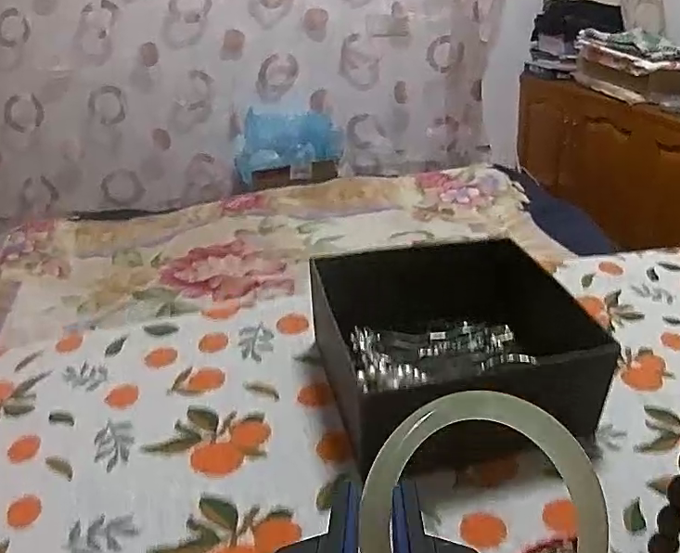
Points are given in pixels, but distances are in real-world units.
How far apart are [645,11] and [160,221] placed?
186.2cm

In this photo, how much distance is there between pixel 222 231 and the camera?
1315 mm

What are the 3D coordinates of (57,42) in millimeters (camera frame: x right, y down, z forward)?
(-1003, -860, 1735)

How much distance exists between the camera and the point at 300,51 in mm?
2016

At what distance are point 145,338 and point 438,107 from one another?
1.993 metres

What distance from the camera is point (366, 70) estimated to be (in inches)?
81.93

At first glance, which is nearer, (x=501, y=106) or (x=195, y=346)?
(x=195, y=346)

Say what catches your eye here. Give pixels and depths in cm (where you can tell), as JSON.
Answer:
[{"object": "bangle", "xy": [579, 495]}, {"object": "bedspread", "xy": [99, 468], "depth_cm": 26.3}]

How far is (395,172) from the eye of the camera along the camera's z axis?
221.3 cm

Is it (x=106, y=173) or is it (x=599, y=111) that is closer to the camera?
(x=599, y=111)

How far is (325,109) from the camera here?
2.118 meters

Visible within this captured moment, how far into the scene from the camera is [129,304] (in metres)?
1.028

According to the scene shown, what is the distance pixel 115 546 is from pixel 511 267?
273 mm

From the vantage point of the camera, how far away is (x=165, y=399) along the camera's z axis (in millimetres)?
311

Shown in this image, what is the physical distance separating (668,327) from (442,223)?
0.964 meters

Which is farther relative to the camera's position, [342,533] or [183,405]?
[183,405]

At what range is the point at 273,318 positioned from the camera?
0.381 m

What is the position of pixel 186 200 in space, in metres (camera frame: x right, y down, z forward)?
(-0.587, -0.297, 2.121)
